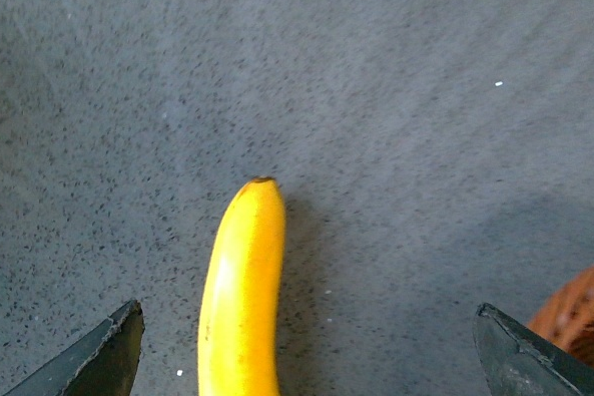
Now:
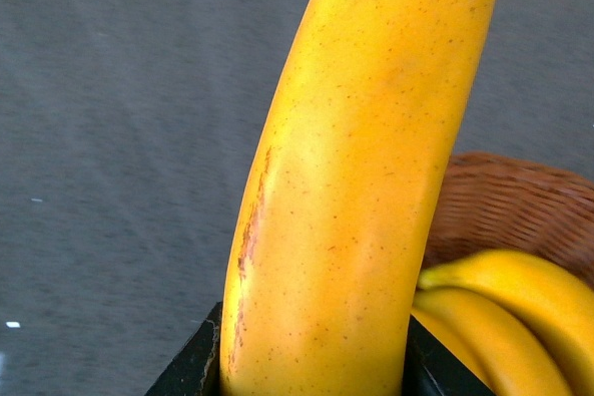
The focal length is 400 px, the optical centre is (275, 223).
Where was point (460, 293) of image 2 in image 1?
out of view
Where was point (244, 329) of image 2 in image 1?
moved
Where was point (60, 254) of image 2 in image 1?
[191, 175]
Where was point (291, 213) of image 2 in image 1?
moved
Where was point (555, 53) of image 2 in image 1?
out of view
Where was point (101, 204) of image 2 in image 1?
[251, 131]
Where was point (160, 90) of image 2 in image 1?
[346, 19]
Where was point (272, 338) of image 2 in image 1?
moved
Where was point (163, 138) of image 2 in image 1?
[339, 80]
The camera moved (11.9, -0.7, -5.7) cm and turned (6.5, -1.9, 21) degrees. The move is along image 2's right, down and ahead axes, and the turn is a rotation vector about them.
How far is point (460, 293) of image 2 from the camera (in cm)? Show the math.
Match in image 1: out of view, so can't triangulate
Depth by eye ~ 24.0 cm
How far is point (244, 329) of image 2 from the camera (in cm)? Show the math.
Match in image 1: it moved, so can't triangulate
Depth by eye ~ 7.2 cm
